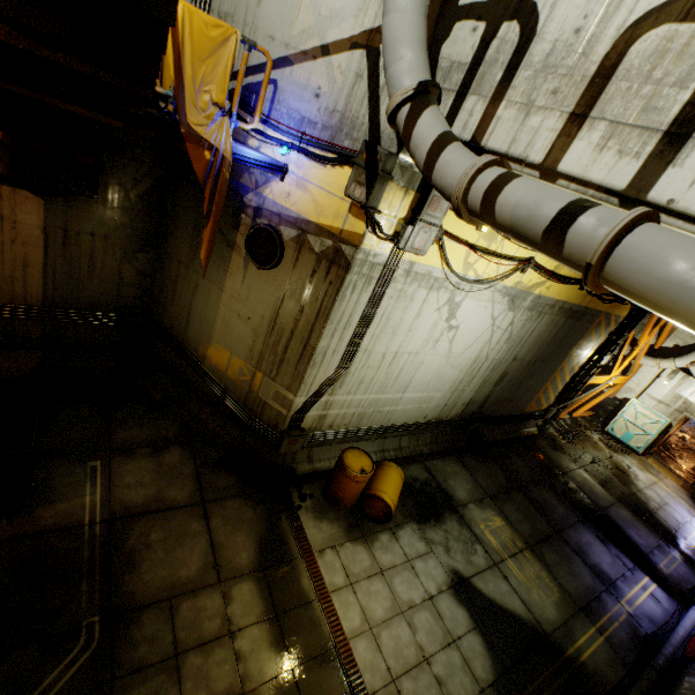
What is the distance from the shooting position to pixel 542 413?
1447 centimetres

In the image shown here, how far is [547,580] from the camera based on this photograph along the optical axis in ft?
29.0

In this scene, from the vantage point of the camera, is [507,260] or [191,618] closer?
[191,618]

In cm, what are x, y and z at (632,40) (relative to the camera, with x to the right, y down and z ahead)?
(233, -251, 293)

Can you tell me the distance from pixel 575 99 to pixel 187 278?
717 cm

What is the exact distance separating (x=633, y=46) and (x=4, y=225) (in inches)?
363

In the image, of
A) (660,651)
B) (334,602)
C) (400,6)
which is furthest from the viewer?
(660,651)

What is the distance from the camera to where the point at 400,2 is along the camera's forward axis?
3.79 m

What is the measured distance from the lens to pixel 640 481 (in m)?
14.8

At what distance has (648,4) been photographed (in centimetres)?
285

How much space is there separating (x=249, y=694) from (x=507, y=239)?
8.73 meters

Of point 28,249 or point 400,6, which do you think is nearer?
point 400,6

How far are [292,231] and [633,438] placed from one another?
18.6 metres

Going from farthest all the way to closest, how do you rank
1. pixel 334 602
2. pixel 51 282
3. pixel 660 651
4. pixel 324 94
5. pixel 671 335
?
pixel 671 335, pixel 660 651, pixel 51 282, pixel 334 602, pixel 324 94

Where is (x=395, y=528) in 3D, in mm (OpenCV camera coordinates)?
(1095, 4074, 8414)

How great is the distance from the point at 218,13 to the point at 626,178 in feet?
21.6

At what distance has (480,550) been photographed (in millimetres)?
8824

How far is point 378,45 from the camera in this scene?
16.6ft

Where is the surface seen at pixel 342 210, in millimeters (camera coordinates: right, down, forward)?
(-77, -2242, 5994)

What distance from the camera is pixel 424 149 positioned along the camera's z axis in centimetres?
389

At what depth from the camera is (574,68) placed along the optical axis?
3.29m

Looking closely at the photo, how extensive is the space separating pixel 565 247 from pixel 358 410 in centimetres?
665
